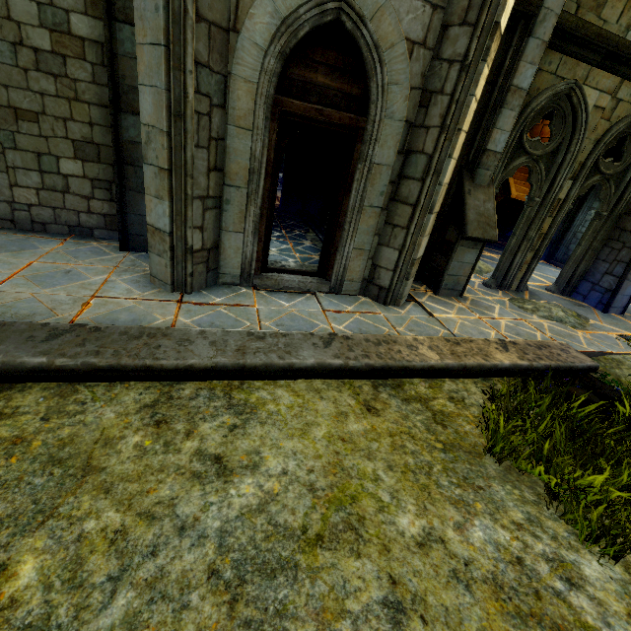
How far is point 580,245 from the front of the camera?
817cm

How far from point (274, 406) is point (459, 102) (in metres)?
4.87

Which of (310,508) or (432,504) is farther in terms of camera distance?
(432,504)

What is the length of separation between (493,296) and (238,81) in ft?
22.4

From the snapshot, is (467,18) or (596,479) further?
(467,18)

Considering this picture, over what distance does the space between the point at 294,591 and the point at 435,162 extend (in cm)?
528

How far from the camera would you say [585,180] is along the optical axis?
7230 mm

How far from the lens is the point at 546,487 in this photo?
2.77m

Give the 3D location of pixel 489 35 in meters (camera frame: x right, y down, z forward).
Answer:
(2.29, -3.68, 4.15)

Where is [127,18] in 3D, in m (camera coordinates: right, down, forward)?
(-2.74, -4.34, 4.61)

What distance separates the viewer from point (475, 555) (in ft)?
6.82

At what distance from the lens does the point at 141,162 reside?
5.35 metres

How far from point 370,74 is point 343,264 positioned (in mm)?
2757

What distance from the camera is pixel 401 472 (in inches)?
106

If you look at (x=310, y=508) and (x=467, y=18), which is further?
(x=467, y=18)

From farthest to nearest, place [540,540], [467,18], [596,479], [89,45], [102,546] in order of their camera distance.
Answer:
[89,45] > [467,18] > [596,479] > [540,540] > [102,546]

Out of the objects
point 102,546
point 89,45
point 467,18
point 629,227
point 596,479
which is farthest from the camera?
point 629,227

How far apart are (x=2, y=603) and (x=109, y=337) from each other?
2233 millimetres

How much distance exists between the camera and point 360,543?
2059mm

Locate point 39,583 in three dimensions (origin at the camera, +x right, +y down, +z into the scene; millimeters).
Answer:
(-1559, 1515, 1785)

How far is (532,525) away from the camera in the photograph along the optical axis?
7.79 ft

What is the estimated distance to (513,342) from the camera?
5266 millimetres

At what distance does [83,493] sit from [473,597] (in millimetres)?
2608
